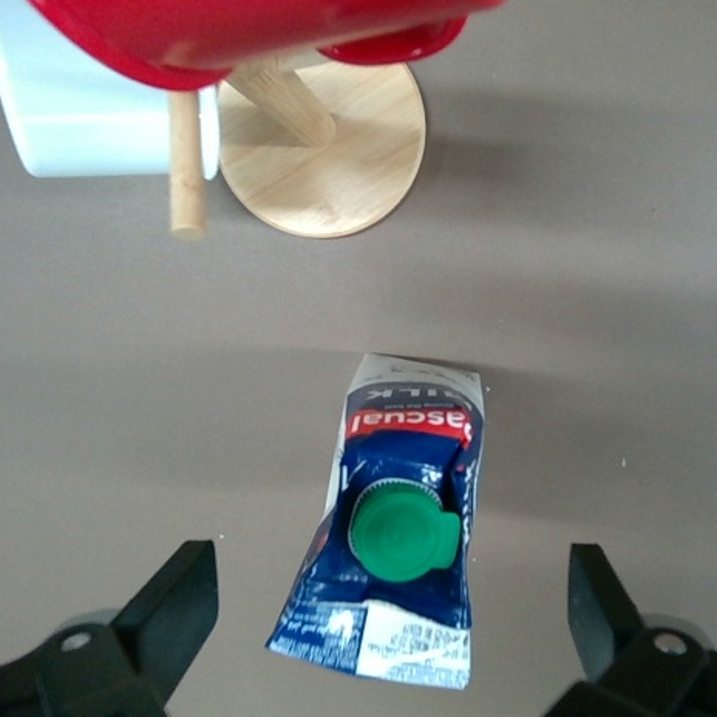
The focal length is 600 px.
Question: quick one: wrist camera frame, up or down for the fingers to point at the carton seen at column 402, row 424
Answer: up

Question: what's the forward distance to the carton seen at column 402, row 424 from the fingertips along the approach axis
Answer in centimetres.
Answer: 5.5 cm

